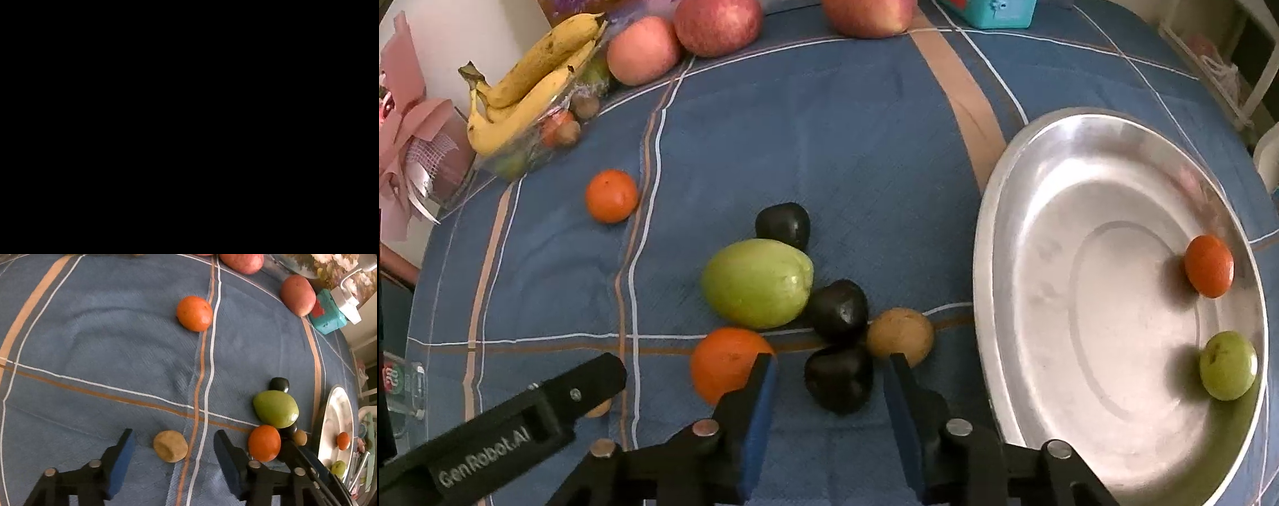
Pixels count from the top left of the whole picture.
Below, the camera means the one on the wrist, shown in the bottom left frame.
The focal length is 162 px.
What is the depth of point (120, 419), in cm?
12.6
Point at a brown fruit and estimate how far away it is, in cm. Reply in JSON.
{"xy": [170, 446], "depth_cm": 11.4}
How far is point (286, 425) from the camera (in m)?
0.135
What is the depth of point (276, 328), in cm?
18.9
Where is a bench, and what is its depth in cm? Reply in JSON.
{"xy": [107, 350], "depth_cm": 13.5}
